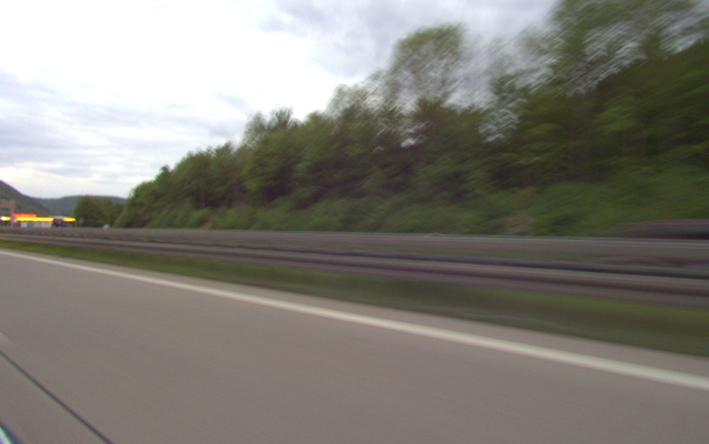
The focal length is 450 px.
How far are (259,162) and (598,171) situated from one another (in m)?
40.0

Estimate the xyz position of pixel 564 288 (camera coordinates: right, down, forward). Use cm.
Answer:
(283, 87, 604)

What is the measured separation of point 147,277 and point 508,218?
29.8m

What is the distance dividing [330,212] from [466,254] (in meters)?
39.7

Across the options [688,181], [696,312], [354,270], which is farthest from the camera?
[688,181]

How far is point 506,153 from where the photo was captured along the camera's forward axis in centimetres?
4315

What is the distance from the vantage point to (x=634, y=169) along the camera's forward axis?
30.3 m

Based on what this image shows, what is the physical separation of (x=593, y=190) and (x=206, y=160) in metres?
62.8

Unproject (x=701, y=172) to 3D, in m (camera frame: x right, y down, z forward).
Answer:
(22.12, -3.07, 28.40)

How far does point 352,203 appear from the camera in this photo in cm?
4716

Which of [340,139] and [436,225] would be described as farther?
[340,139]

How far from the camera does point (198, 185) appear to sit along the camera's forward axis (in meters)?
78.4

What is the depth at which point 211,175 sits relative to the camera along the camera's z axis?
7458cm

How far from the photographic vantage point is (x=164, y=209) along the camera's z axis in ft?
255

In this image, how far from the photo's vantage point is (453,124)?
43.3m

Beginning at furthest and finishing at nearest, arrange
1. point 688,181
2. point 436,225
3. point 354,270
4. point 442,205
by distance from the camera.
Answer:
1. point 442,205
2. point 436,225
3. point 688,181
4. point 354,270

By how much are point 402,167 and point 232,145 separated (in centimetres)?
3629

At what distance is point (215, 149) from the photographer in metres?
78.1

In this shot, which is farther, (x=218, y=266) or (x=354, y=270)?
(x=218, y=266)

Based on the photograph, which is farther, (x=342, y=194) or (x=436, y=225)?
(x=342, y=194)

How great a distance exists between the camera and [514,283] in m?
6.45

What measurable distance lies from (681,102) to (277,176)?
42753mm

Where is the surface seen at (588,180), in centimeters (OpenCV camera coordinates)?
(2010, -351, 3829)
